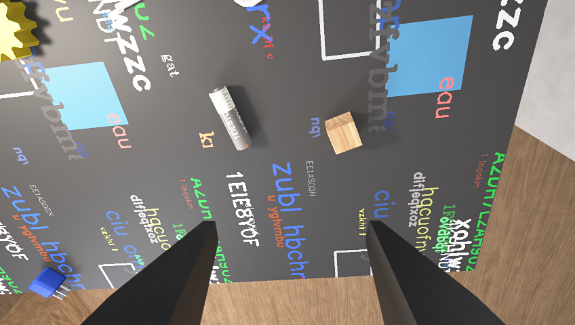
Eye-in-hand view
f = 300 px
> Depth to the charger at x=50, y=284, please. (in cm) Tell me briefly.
Looks like 42.8 centimetres.
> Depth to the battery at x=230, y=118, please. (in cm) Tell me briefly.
Looks like 29.5 centimetres.
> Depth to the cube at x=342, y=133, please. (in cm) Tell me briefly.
Looks like 28.8 centimetres.
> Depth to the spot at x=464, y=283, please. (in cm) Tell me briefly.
Looks like 166.6 centimetres.
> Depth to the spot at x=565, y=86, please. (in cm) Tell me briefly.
Looks like 62.9 centimetres.
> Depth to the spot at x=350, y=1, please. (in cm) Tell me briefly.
Looks like 25.7 centimetres.
